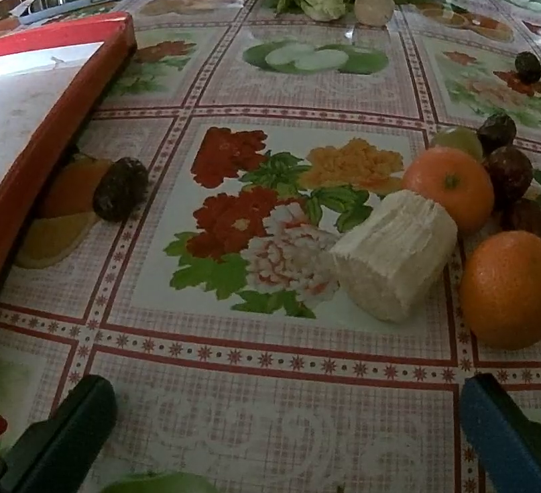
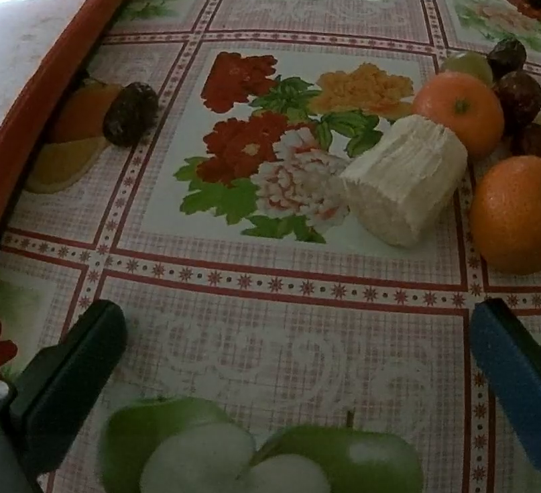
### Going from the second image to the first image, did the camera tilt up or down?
up

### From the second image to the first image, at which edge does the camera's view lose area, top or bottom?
bottom

